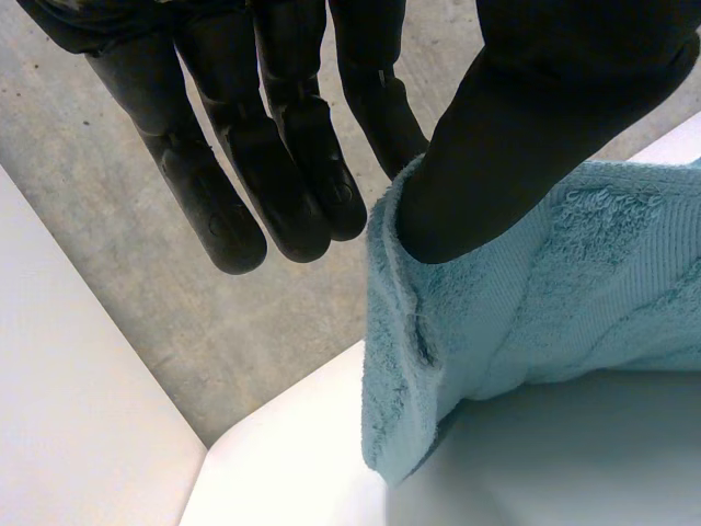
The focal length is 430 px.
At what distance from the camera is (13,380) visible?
37.1 cm

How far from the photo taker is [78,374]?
45.6 centimetres

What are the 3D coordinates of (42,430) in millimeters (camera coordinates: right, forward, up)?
(-266, 366, -141)

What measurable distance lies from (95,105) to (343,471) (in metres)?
0.571

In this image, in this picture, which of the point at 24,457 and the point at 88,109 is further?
the point at 88,109

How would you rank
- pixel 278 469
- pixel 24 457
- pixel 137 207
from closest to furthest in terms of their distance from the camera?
pixel 24 457, pixel 278 469, pixel 137 207

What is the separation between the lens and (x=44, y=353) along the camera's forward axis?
1.398 feet

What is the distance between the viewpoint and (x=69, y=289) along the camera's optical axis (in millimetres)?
538

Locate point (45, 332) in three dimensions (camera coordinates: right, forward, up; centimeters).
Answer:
(-32.1, 44.7, -6.9)

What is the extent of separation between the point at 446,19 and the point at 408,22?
0.198 ft

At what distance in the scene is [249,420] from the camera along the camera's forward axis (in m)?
0.619

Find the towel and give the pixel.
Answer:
[516, 307]

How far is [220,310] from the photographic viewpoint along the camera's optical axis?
626 millimetres

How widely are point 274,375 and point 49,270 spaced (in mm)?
323

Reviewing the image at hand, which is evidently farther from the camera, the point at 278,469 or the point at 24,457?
the point at 278,469

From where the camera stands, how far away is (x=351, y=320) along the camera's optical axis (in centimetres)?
65.4

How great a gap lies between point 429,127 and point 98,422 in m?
0.574

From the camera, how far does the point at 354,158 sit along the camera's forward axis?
640mm
